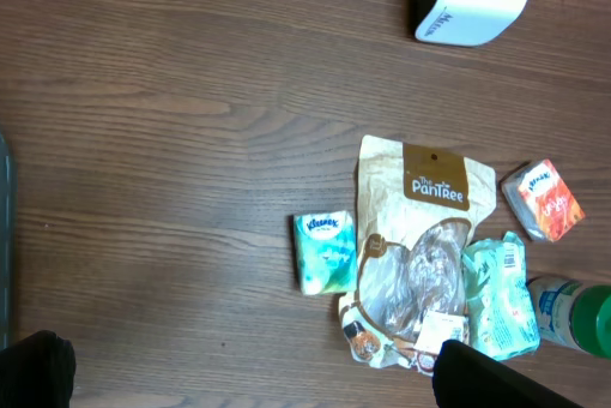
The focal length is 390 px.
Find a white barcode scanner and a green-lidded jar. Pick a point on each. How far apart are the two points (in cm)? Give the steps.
White barcode scanner: at (465, 23), depth ≈ 38.1 cm
Green-lidded jar: at (581, 311), depth ≈ 35.4 cm
Offset across the image ≈ 29.3 cm
Depth offset = 38.1 − 35.4 = 2.7 cm
Total distance = √(offset across the image² + depth offset²) = √(29.3² + 2.7²) = 29.4 cm
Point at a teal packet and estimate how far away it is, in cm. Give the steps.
Location: (504, 336)
Edge pixels: (487, 240), (508, 357)
Size in the image = √((508 − 487)² + (357 − 240)²) = 119 px
Real size ≈ 11.7 cm
Depth = focal length × real size / size in the image = 390 × 11.7 / 119 = 38.3 cm
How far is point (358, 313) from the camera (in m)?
0.378
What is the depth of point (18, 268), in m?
0.350
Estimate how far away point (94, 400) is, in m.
0.357
